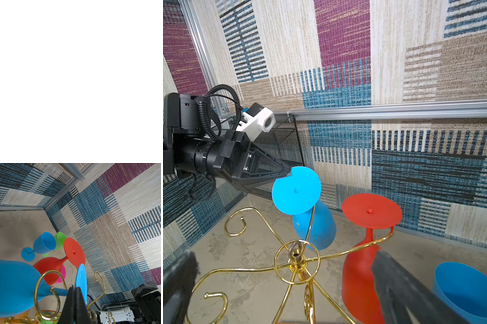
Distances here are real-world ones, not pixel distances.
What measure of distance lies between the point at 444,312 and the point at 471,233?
2.268 feet

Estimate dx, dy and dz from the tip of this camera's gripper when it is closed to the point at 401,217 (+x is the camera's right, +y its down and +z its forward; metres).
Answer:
(0.115, 0.017, 0.170)

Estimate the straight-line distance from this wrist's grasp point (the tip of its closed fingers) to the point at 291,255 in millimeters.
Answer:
148

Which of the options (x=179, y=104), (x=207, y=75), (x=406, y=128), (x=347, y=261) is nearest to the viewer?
(x=179, y=104)

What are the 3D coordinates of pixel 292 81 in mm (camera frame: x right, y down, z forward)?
(-113, -253, 599)

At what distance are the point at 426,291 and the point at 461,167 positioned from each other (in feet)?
1.891

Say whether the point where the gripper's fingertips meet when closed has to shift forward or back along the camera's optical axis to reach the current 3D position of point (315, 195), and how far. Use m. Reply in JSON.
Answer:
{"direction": "forward", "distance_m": 0.167}

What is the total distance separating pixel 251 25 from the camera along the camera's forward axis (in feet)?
1.804

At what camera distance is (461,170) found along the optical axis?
56.9 cm

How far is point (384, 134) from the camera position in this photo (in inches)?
23.32

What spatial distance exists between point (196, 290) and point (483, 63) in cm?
90.5

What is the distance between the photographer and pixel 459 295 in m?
0.403

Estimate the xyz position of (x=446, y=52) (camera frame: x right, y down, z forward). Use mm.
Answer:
(251, -220, 456)

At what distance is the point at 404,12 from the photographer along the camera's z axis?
1.439 ft

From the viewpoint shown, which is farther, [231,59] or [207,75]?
[207,75]

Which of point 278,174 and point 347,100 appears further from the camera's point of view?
point 347,100

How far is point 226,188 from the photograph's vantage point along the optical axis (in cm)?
85.0

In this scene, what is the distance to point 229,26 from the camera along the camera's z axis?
0.578m

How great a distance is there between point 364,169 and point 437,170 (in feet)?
0.634

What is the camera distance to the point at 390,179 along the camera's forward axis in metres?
0.654

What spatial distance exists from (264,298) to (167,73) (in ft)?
2.561

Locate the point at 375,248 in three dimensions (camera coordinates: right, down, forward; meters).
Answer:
(0.071, 0.120, 0.298)

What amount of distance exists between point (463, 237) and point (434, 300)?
2.293 feet

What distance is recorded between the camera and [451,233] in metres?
0.658

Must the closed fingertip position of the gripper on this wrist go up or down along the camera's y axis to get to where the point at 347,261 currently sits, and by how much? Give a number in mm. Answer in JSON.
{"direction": "down", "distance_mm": 105}

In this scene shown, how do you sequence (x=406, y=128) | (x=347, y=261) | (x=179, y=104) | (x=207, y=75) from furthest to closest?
1. (x=207, y=75)
2. (x=406, y=128)
3. (x=347, y=261)
4. (x=179, y=104)
